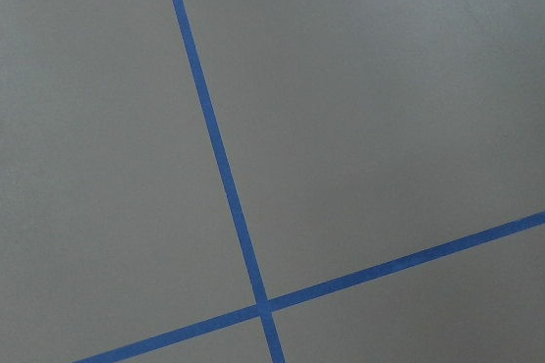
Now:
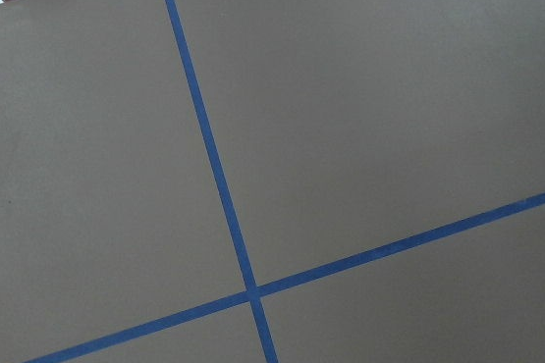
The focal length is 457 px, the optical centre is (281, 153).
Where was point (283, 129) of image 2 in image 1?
[296, 127]
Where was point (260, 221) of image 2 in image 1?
[272, 227]
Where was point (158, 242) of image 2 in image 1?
[159, 249]
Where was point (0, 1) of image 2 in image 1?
out of view
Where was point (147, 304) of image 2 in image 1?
[147, 318]
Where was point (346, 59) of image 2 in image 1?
[364, 53]
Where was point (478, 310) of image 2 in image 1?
[504, 326]
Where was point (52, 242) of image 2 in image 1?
[39, 248]
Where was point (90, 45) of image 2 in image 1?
[82, 28]
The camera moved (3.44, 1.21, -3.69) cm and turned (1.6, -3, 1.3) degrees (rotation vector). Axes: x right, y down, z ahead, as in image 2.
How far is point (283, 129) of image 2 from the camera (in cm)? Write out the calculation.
Same point in image 1: (296, 127)
Lens distortion: small
Corrected for the turn = (296, 127) rotated by (-1.6, 3, -1.3) degrees = (320, 139)
Disparity in x = 320 − 283 = 37 px
Pixels from centre = 320 − 281 = 39 px
Depth = (focal length × move right − pixels from centre × move ahead) / disparity = (457 × 3.44 − 39 × (-3.69)) / 37 = (1572.08 − (-143.91)) / 37 = 1715.99 / 37 = 46.4 cm
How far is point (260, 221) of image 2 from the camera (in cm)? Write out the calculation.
Same point in image 1: (272, 227)
Lens distortion: small
Corrected for the turn = (272, 227) rotated by (-1.6, 3, -1.3) degrees = (298, 240)
Disparity in x = 298 − 260 = 38 px
Pixels from centre = 298 − 281 = 17 px
Depth = (focal length × move right − pixels from centre × move ahead) / disparity = (457 × 3.44 − 17 × (-3.69)) / 38 = (1572.08 − (-62.73)) / 38 = 1634.81 / 38 = 43.0 cm
